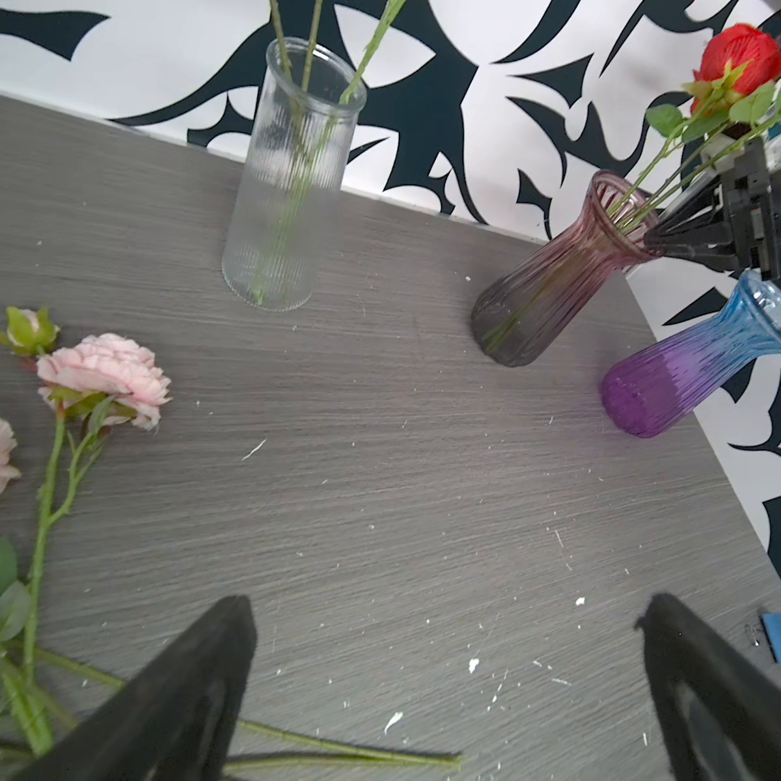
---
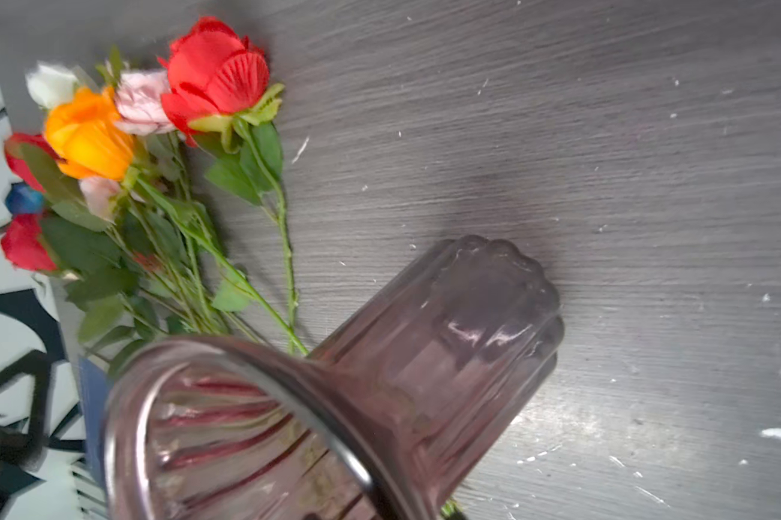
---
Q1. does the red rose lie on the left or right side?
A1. left

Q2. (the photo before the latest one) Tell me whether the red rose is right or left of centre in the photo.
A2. right

